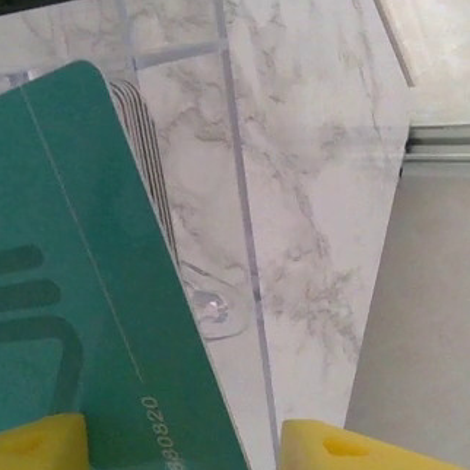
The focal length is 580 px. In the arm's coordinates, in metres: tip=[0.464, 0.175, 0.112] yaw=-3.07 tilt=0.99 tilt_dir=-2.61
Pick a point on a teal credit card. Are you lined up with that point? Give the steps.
Teal credit card: pixel (38, 308)
Spot straight below the gripper: (185, 445)
Gap right in the picture ≈ -0.017 m
Gap up in the picture ≈ 0.023 m
Picture right, in the arm's axes = (cos(yaw), sin(yaw)) = (cos(-3.07), sin(-3.07)) = (-0.997, -0.072)
Picture up, in the arm's axes = (-sin(yaw), cos(yaw)) = (0.072, -0.997)
Move = gap right × picture right + gap up × picture up = -0.017 × (-0.997, -0.072) + 0.023 × (0.072, -0.997) = (0.019, -0.022) m
New position = tip + move = (0.464, 0.175) + (0.019, -0.022) = (0.483, 0.153) m
Length of the move = √(0.019² + (-0.022)²) = 0.029 m
Lined up (within 0.02 m)? 0.029 ≥ 0.02, so no
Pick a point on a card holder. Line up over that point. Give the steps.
Card holder: pixel (229, 132)
Spot straight below the gripper: (185, 445)
Gap right in the picture ≈ 0.162 m
Gap up in the picture ≈ 0.071 m
Picture right, in the arm's axes = (cos(yaw), sin(yaw)) = (cos(-3.07), sin(-3.07)) = (-0.997, -0.072)
Picture up, in the arm's axes = (-sin(yaw), cos(yaw)) = (0.072, -0.997)
Move = gap right × picture right + gap up × picture up = 0.162 × (-0.997, -0.072) + 0.071 × (0.072, -0.997) = (-0.156, -0.082) m
New position = tip + move = (0.464, 0.175) + (-0.156, -0.082) = (0.308, 0.093) m
Length of the move = √((-0.156)² + (-0.082)²) = 0.176 m
Already lined up (within 0.02 m)? 0.176 ≥ 0.02, so no
